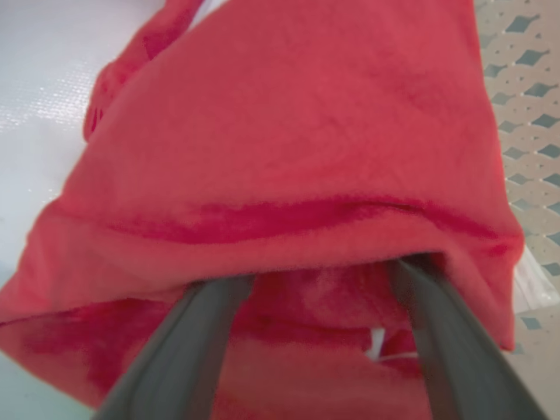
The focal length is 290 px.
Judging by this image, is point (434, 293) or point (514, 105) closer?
point (434, 293)

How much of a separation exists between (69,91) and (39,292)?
0.072 m

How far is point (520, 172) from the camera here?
111 mm

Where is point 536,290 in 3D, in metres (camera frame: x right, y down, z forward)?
(0.113, 0.036, 0.112)

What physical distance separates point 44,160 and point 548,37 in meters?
0.189

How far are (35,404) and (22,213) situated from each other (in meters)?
0.072

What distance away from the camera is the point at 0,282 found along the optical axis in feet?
0.373

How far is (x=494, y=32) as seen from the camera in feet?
0.310

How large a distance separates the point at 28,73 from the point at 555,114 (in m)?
0.191

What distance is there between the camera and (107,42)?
10.7cm

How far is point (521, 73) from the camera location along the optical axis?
0.094 m

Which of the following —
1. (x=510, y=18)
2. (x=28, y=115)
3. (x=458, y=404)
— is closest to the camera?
(x=458, y=404)

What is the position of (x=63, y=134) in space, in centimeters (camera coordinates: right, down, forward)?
(-8.3, -2.9, 11.5)

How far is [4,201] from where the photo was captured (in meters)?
0.112

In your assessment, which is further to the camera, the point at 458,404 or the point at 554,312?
the point at 554,312

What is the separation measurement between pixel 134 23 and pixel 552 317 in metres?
0.204

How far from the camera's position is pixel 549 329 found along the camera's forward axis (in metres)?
0.103

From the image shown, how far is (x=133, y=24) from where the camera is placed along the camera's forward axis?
10.8cm

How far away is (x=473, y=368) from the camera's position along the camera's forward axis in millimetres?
54

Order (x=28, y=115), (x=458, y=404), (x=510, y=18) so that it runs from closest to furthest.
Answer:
(x=458, y=404), (x=510, y=18), (x=28, y=115)

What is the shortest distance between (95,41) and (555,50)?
162mm

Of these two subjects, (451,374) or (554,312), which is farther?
(554,312)

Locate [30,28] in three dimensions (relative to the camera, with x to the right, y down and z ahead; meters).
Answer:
(-0.080, -0.058, 0.093)
